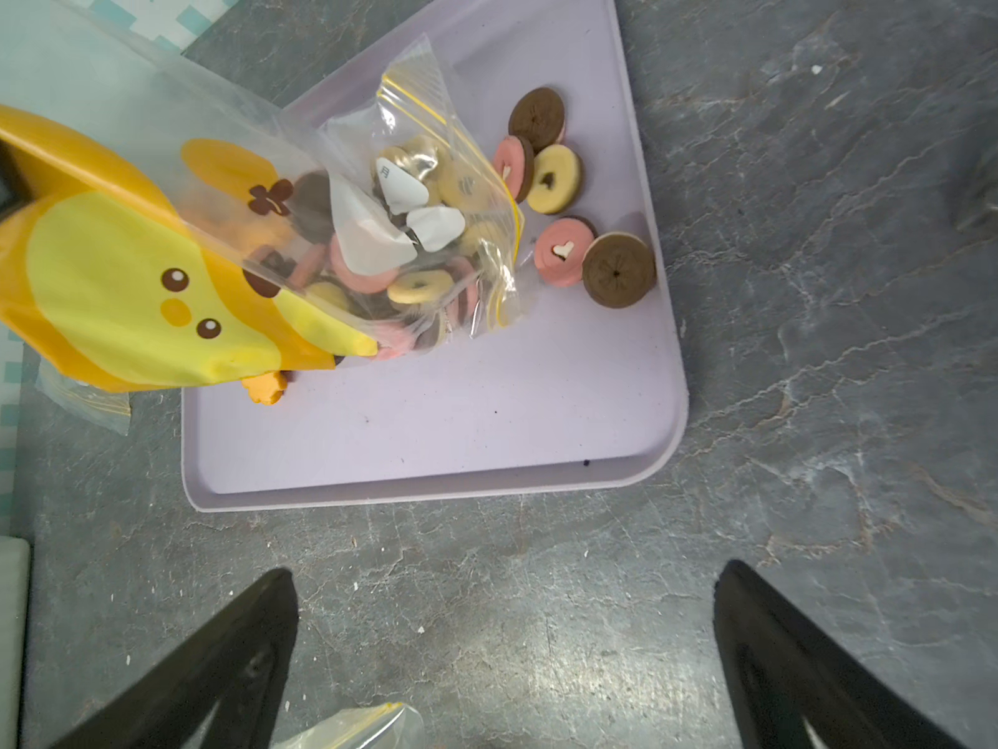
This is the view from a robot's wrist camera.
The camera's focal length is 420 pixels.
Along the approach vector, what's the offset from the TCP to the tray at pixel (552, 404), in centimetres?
12 centimetres ahead.
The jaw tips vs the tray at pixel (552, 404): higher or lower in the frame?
The jaw tips are lower in the frame.
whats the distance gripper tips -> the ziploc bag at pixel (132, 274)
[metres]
It measures 0.16 metres.
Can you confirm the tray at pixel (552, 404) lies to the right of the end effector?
yes
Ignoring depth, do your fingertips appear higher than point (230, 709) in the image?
Yes.
